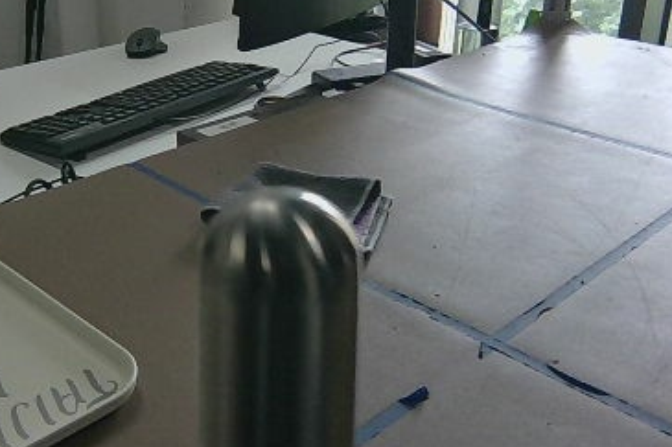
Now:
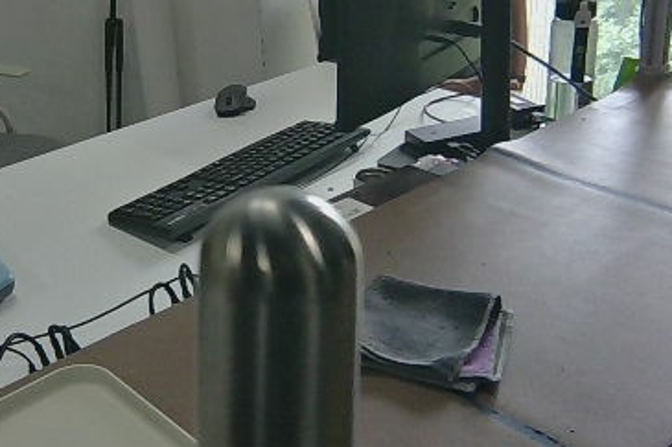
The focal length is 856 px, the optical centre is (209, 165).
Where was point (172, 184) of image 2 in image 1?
[71, 109]
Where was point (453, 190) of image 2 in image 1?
[348, 106]
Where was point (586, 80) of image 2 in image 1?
[492, 26]
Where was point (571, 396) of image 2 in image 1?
[440, 267]
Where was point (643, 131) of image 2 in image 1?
[540, 65]
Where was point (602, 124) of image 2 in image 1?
[502, 58]
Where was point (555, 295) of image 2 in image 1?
[436, 188]
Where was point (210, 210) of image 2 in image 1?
[107, 131]
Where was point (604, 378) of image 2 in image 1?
[475, 253]
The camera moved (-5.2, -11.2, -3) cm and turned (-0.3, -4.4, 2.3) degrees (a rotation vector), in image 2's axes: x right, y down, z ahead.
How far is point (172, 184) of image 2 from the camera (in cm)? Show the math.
In image 1: (71, 109)
Lens distortion: small
With the camera's turn undone = (71, 109) rotated by (0.3, 4.4, -2.3) degrees = (135, 109)
Shift in y = 109 − 184 = -75 px
Pixels from centre = 109 − 165 = -56 px
Depth = (focal length × move down − pixels from centre × move ahead) ÷ shift = (856 × (-11.2) − (-56) × (-3)) ÷ (-75) = (-9587.2 − 168) ÷ (-75) = -9755.2 ÷ (-75) = 130.1 cm
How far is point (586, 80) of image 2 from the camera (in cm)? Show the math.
In image 1: (492, 26)
Lens distortion: small
With the camera's turn undone = (492, 26) rotated by (0.3, 4.4, -2.3) degrees = (561, 4)
Shift in y = 4 − 80 = -76 px
Pixels from centre = 4 − 165 = -161 px
Depth = (focal length × move down − pixels from centre × move ahead) ÷ shift = (856 × (-11.2) − (-161) × (-3)) ÷ (-76) = (-9587.2 − 483) ÷ (-76) = -10070.2 ÷ (-76) = 132.5 cm
